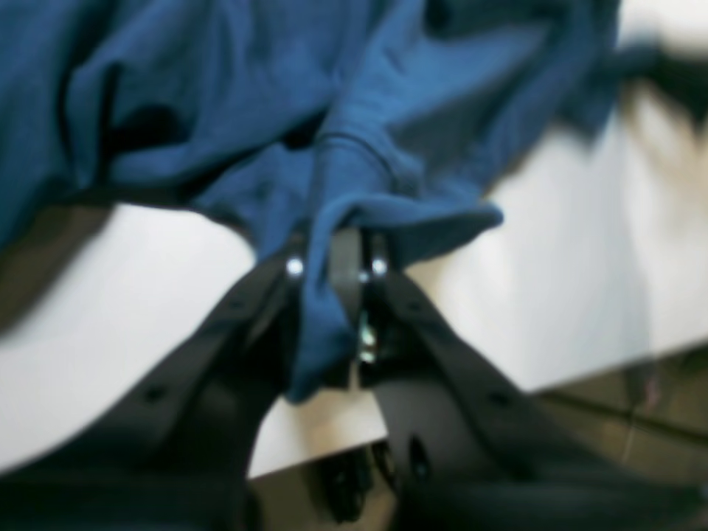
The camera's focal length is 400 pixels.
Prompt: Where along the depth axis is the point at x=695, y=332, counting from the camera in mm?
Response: The camera's distance to the point at x=695, y=332 comes out to 303 millimetres.

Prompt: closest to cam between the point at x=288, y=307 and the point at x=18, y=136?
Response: For the point at x=288, y=307 versus the point at x=18, y=136, closer to the camera is the point at x=288, y=307.

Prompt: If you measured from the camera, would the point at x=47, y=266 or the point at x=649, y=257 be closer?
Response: Between the point at x=47, y=266 and the point at x=649, y=257, the one closer to the camera is the point at x=47, y=266.

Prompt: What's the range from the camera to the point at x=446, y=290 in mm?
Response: By my estimate, the point at x=446, y=290 is 239 millimetres from the camera.

